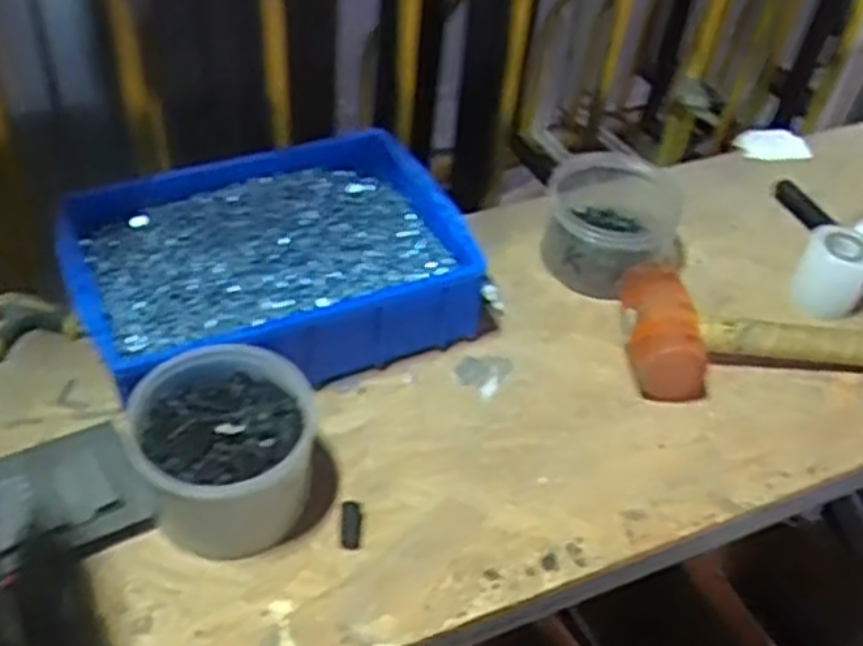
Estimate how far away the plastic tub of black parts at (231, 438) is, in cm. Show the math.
Opposite edges: (218, 345), (218, 559)
True size ≈ 14.3 cm
Size in the image = 559 − 345 = 214 px
Focal length ≈ 920 px
Distance = focal length × true size ÷ size in the image = 920 × 14.3 ÷ 214 = 61.5 cm
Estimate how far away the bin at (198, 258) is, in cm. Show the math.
Opposite edges: (75, 315), (470, 230)
True size ≈ 32.9 cm
Size in the image = √((470 − 75)² + (315 − 230)²) = 404 px
Distance = focal length × true size ÷ size in the image = 920 × 32.9 ÷ 404 = 74.9 cm
